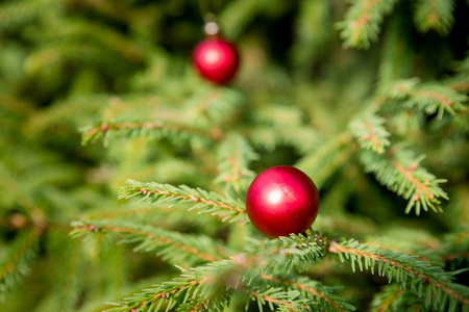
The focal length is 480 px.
the shiny red bauble seen at column 282, row 202 width (real): 4.5 centimetres.
greater camera distance (the shiny red bauble seen at column 282, row 202, the needle-covered branch seen at column 156, row 240): The needle-covered branch.
